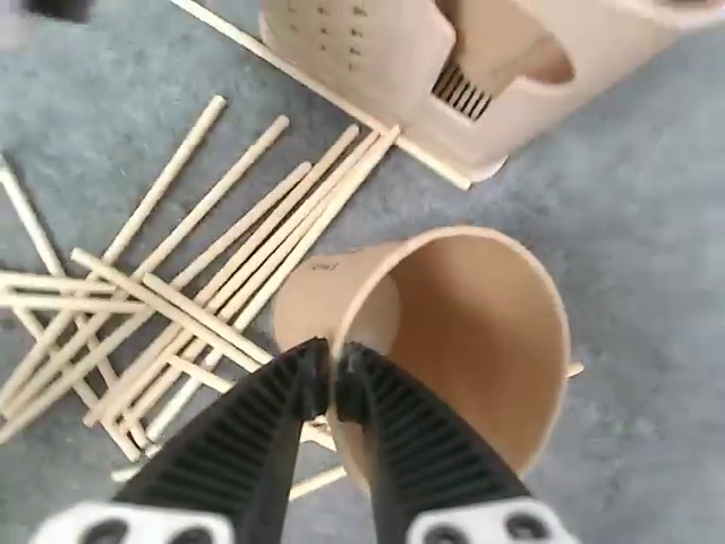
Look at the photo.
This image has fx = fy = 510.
> I want to know how far the surface at [640, 413] is from the camera. Reply in plain English.
Estimated at 271 mm.
> Report the depth value at the surface at [156, 246]. Reply in plain English.
It's 250 mm away.
> What's the range from the camera to the surface at [35, 32]? Reply in plain English.
That's 250 mm.
> What distance separates the surface at [380, 416] from the surface at [203, 82]? Reply in plain English.
Best guess: 216 mm.
> Measured from the camera, is the surface at [203, 82] farther than the surface at [380, 416]?
yes
> How far is the surface at [382, 87] from me, looking through this camera? Reply in plain English.
Close to 227 mm.
> What's the depth to the surface at [398, 92]? Reply in plain English.
The camera is 221 mm from the surface at [398, 92].
